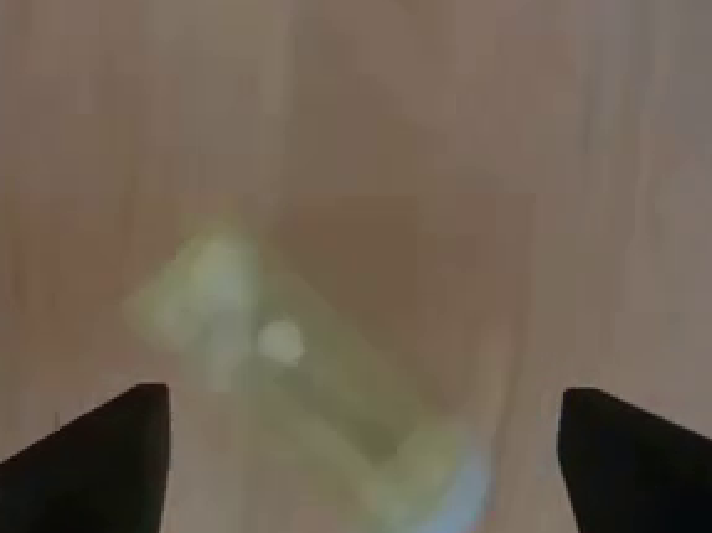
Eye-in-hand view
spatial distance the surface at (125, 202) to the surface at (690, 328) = 115 millimeters
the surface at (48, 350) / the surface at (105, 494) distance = 67 millimeters
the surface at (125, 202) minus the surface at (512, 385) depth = -24 millimeters
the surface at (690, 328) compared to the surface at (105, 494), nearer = the surface at (105, 494)
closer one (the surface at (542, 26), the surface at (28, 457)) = the surface at (28, 457)
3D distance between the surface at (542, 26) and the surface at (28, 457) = 114 millimeters
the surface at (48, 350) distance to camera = 138 millimeters
